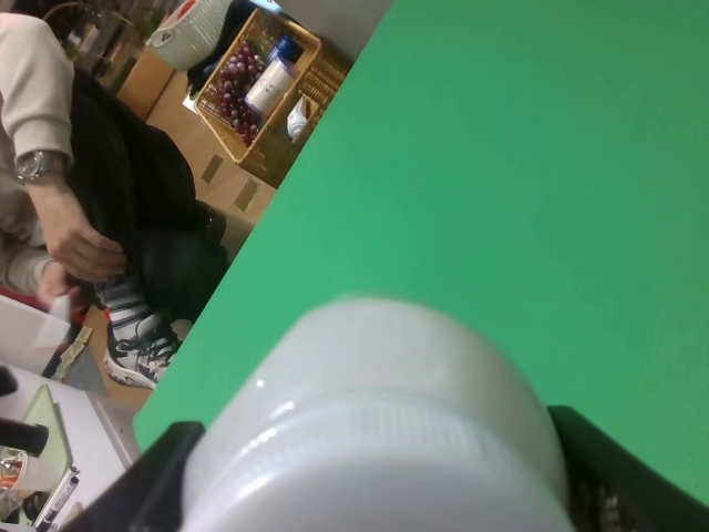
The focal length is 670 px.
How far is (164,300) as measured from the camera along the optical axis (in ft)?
3.362

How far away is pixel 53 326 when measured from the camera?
259.2 centimetres

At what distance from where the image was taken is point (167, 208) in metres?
1.231

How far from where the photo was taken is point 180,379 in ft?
2.419

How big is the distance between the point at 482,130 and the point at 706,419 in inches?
11.91

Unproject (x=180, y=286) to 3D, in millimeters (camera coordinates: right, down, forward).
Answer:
(-273, 26, 1064)

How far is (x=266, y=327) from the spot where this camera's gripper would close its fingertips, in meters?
0.554

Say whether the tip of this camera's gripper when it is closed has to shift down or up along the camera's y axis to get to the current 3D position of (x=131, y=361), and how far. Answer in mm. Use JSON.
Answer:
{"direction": "down", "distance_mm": 94}

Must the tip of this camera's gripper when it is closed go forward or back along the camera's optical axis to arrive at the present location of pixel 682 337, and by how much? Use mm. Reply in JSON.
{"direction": "forward", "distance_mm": 260}

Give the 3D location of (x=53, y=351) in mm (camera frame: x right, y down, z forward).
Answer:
(-1143, 315, 2587)

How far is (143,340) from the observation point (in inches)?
36.33

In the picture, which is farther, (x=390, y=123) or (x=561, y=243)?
(x=390, y=123)

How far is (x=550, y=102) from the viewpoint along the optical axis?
53.0 cm

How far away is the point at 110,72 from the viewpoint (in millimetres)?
3267

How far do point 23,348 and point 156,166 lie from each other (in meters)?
1.622

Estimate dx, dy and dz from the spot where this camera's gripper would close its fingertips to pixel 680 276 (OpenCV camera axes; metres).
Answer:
(0.189, -0.027, 0.277)

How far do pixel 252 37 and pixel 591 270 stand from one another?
3.160 ft

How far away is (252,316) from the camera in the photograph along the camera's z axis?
694mm

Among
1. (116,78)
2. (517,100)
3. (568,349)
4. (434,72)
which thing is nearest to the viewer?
(568,349)

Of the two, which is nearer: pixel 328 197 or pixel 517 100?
pixel 517 100

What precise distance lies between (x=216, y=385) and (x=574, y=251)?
1.280 feet

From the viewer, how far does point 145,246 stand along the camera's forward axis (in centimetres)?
108.8

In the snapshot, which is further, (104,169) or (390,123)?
(104,169)

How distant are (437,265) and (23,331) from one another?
238.0 cm

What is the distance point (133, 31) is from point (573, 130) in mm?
3195

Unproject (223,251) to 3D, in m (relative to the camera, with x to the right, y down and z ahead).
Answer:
(-0.235, -0.034, 1.222)

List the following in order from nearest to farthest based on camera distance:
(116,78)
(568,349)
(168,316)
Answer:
(568,349)
(168,316)
(116,78)
